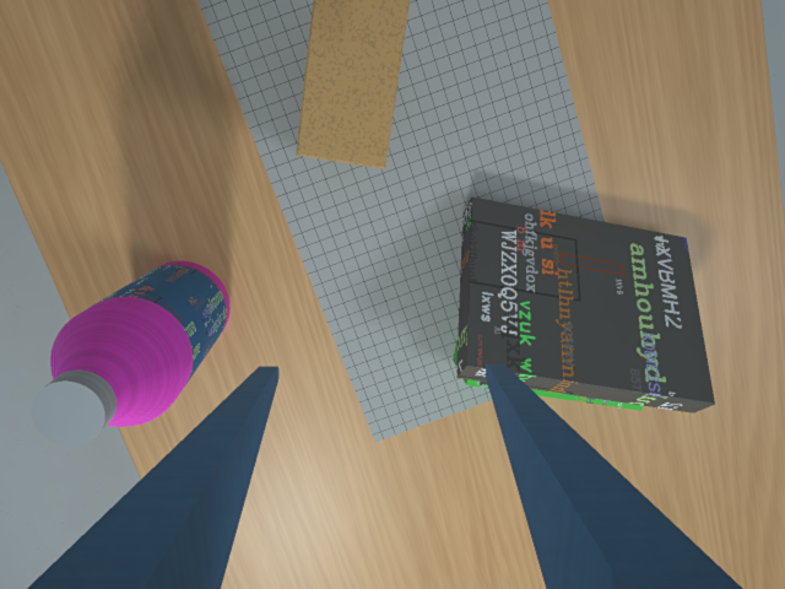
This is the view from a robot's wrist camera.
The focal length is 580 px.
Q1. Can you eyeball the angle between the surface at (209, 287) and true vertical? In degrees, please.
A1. 0°

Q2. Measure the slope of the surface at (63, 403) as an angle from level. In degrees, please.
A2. 0°

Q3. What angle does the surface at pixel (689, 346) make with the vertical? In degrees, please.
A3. 50°

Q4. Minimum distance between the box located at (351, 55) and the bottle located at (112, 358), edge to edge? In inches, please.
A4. 4.4 in

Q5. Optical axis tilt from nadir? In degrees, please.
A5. 14°

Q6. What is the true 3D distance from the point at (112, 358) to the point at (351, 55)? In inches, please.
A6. 6.8 in

